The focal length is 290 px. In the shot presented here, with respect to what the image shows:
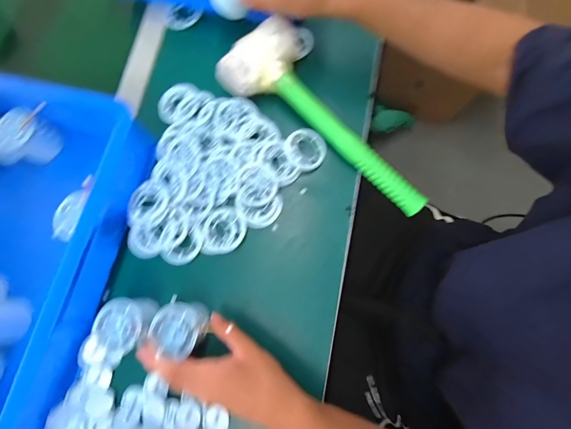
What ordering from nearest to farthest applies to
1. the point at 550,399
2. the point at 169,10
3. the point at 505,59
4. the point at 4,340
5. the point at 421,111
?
the point at 550,399 < the point at 505,59 < the point at 4,340 < the point at 169,10 < the point at 421,111

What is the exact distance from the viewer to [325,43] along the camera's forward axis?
455 millimetres

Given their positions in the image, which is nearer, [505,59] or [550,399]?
[550,399]

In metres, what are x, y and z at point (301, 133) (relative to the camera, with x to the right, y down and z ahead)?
(0.023, -0.113, 0.405)

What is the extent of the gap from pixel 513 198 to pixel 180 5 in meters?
1.29

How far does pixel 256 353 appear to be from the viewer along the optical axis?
0.32 metres

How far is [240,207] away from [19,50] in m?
1.38

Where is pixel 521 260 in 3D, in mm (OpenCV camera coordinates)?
(230, 45, 283)

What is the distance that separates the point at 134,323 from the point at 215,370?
11.4 centimetres

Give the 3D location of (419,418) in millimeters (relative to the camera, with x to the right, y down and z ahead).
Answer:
(214, 326, 463)

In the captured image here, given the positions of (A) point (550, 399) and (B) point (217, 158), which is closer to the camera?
(A) point (550, 399)

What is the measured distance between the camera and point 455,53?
1.154ft

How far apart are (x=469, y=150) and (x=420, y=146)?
0.18 meters

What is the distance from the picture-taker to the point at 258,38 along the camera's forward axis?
392 mm

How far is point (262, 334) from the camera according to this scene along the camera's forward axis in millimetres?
377

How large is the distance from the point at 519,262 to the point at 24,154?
2.047 ft

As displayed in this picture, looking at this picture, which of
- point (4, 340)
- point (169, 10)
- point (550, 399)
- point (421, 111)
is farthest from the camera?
point (421, 111)

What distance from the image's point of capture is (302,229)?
428 mm

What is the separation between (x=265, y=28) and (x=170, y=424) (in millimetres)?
514

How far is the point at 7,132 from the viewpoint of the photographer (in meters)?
0.39

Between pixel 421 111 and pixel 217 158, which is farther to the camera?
pixel 421 111

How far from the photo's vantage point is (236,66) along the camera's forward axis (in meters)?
0.39

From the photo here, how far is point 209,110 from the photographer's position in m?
0.42
